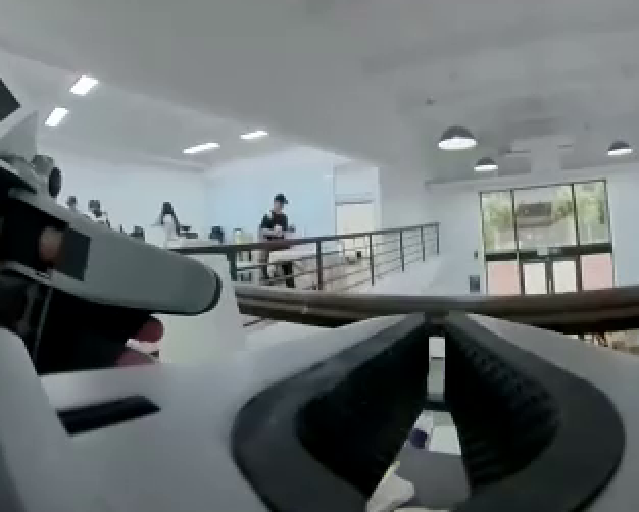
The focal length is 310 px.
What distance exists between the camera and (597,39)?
2.189 metres

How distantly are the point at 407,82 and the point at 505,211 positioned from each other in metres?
3.824

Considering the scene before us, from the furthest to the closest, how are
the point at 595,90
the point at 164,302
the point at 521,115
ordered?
the point at 521,115, the point at 595,90, the point at 164,302

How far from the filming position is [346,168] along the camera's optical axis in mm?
6021

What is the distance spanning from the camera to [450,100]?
439.7 centimetres

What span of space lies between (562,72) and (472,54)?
5.332 feet

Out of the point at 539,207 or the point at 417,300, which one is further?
the point at 539,207

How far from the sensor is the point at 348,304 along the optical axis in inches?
28.91

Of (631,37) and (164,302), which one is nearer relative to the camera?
(164,302)

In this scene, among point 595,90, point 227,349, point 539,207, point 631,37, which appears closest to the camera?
point 227,349

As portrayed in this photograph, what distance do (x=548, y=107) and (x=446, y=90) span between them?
6.629 ft

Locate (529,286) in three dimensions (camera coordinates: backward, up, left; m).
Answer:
(-5.974, -0.944, -4.546)

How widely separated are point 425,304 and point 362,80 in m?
4.437

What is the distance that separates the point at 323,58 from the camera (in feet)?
11.611

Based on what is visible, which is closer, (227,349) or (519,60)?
(227,349)

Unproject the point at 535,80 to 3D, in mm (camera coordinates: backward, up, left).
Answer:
(-3434, 2668, -3265)

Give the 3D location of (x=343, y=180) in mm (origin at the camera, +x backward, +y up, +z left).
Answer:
(-6072, 1467, -440)

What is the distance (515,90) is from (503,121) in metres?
1.031

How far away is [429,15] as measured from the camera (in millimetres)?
2716

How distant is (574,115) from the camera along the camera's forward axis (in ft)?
13.039

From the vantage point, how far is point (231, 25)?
270.7 centimetres

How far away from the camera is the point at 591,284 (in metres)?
5.082

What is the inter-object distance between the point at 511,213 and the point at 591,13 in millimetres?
4643
